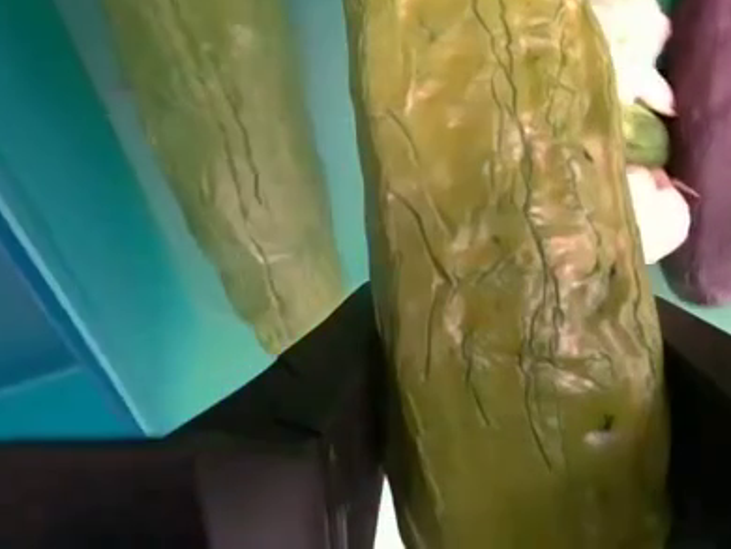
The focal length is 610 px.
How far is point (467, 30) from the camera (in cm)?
8.4
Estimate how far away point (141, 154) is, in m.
0.189
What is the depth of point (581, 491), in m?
0.070
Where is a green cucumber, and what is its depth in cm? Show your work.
Location: (508, 195)
Endpoints: (368, 231), (631, 205)
Size in pixels = √((631 − 368)² + (231 − 205)²) = 264 px
Physical size ≈ 3.4 cm
Depth = focal length × physical size ÷ size in pixels = 610 × 3.4 ÷ 264 = 7.9 cm
